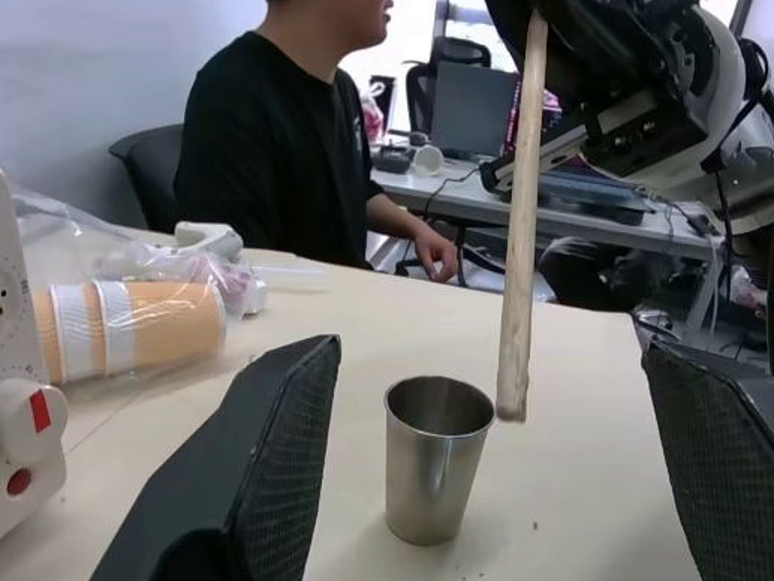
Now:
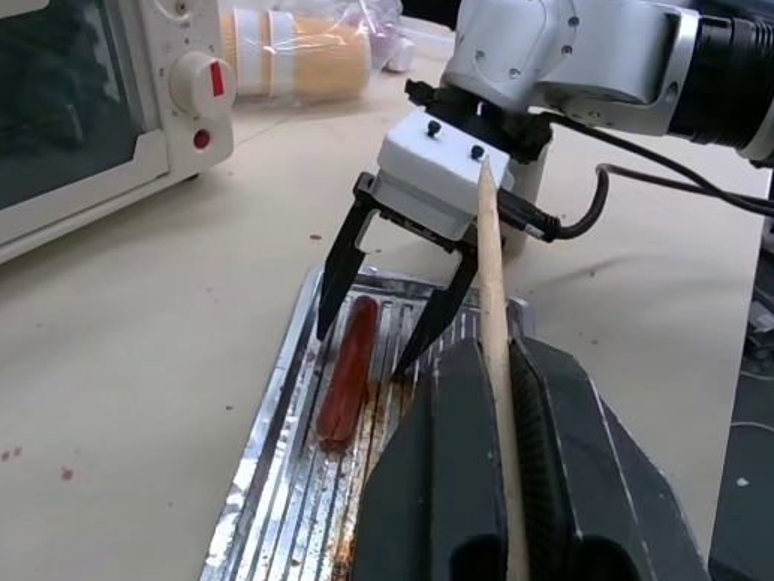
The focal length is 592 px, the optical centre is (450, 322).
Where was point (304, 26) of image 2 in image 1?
[143, 295]
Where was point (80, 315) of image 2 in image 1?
out of view
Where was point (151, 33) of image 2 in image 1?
out of view
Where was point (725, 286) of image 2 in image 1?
[662, 499]
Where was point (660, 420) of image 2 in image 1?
out of view
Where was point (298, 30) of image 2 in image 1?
[137, 301]
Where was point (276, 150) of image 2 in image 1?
[122, 449]
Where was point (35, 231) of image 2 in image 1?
out of view
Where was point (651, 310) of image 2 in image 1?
[610, 557]
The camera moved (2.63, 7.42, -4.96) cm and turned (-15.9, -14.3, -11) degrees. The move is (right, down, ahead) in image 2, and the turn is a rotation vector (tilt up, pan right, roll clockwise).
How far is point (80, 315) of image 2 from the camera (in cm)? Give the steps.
Match in image 1: out of view, so can't triangulate
Depth ≈ 30.1 cm
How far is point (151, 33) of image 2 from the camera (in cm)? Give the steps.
Match in image 1: out of view, so can't triangulate
Depth ≈ 30.7 cm
